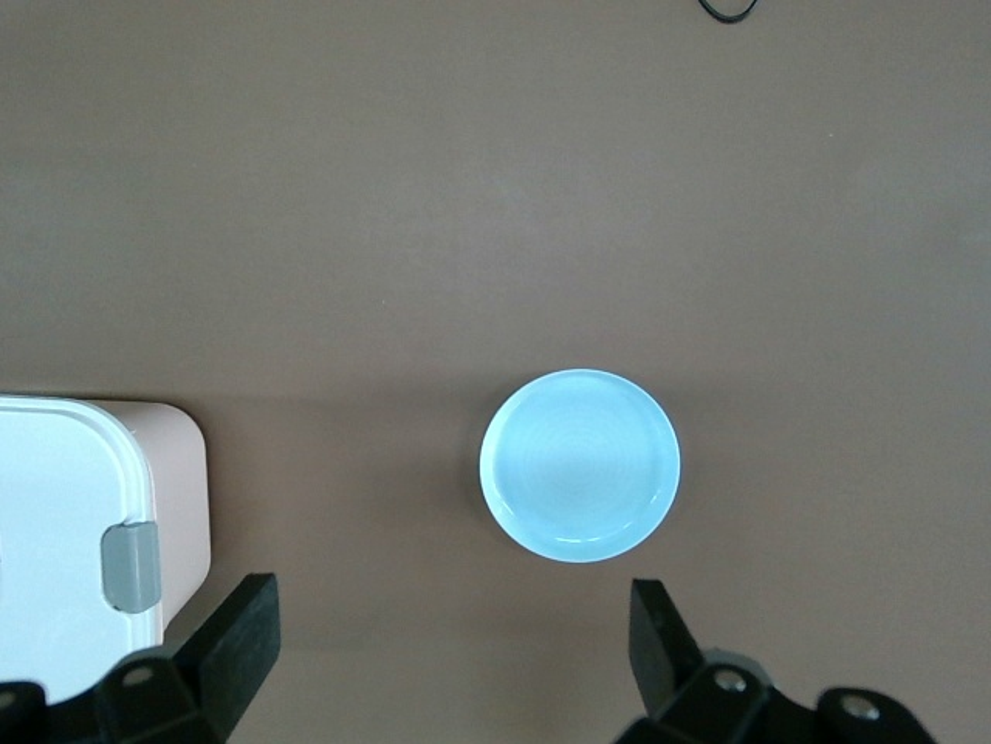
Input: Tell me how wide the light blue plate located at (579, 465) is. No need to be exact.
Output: 183 millimeters.
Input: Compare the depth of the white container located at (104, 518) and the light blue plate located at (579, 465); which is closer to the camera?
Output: The white container.
